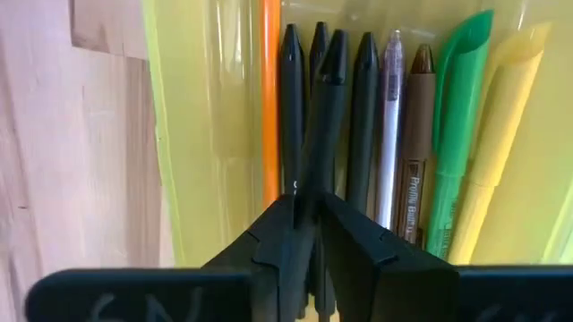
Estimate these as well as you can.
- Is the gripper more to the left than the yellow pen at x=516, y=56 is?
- yes
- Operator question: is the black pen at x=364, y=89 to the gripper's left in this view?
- no
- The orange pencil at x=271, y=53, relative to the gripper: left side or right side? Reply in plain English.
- To line up with the orange pencil at x=271, y=53, the gripper must shift left.
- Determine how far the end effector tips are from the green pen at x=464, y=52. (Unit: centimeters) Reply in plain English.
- The green pen at x=464, y=52 is located 8.2 cm from the end effector's fingertips.
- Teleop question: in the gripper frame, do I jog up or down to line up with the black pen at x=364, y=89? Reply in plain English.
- In the end effector's frame, pointing straight at the black pen at x=364, y=89 requires the gripper to move up.
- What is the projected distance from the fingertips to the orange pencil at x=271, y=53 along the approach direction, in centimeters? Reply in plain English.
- Measured along the approach axis, the fingertips are short of the orange pencil at x=271, y=53 by 3.0 cm.
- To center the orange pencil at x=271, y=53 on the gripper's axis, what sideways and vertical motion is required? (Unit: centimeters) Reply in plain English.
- The alignment correction needed for the orange pencil at x=271, y=53 in the gripper's frame is 1.6 cm to the left and 5.4 cm up.
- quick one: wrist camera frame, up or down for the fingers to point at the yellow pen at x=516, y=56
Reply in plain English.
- In the wrist camera image, pointing straight at the yellow pen at x=516, y=56 requires the gripper to move up.
